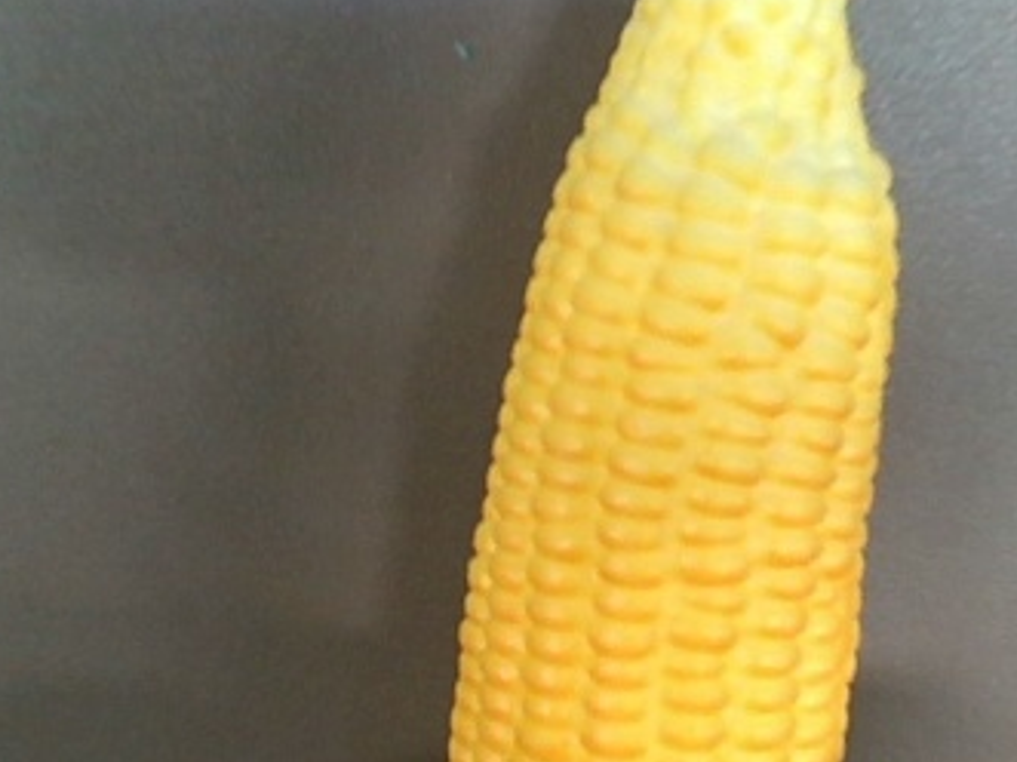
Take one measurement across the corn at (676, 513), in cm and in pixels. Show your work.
True span ≈ 4.3 cm
Edges: (487, 491), (868, 537)
Span in pixels = √((868 − 487)² + (537 − 491)²) = 384 px
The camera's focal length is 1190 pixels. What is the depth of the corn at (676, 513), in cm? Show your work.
Distance from the camera = focal length × true span / span in pixels = 1190 × 4.3 / 384 = 13.3 cm
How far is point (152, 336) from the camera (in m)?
0.16
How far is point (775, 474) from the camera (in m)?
0.12
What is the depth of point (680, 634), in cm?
12.8
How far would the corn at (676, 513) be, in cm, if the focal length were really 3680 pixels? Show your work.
Distance from the camera = focal length × true span / span in pixels = 3680 × 4.3 / 384 = 41.2 cm
